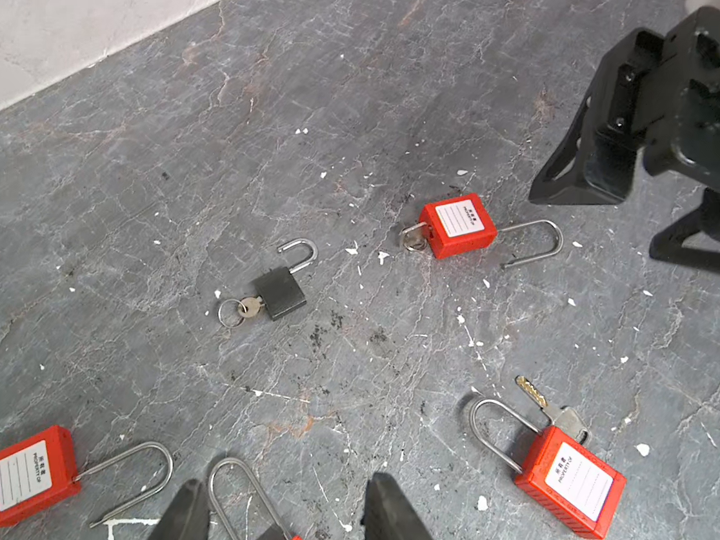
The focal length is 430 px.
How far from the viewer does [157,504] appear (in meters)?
0.255

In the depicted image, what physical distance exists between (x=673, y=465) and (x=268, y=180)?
33.9 centimetres

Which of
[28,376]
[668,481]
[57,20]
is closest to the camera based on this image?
[28,376]

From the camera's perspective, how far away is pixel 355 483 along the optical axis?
0.280 metres

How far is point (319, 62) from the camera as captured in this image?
45.0cm

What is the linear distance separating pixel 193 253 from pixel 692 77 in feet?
0.985

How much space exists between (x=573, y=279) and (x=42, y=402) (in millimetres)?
400

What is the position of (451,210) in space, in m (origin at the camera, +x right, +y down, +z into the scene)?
(0.068, -0.044, 0.358)

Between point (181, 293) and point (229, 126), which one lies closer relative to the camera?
point (181, 293)

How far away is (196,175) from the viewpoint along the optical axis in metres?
0.367

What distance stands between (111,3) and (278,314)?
368 mm

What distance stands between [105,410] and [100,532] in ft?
0.224

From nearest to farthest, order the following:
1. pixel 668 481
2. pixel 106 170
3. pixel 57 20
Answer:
pixel 668 481 → pixel 106 170 → pixel 57 20

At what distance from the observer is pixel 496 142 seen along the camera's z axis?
16.74 inches

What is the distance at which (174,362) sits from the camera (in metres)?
0.294

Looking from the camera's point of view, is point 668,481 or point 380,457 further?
point 668,481

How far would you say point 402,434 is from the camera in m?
0.297

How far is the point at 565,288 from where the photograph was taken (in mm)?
365

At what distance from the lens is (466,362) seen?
0.326 m

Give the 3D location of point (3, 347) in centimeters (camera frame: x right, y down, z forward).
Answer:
(-26.1, 5.3, 27.9)

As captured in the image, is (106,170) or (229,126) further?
(229,126)

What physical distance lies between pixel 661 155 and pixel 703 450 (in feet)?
0.768

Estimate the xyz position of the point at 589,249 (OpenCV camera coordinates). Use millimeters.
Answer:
(177, -16, 383)
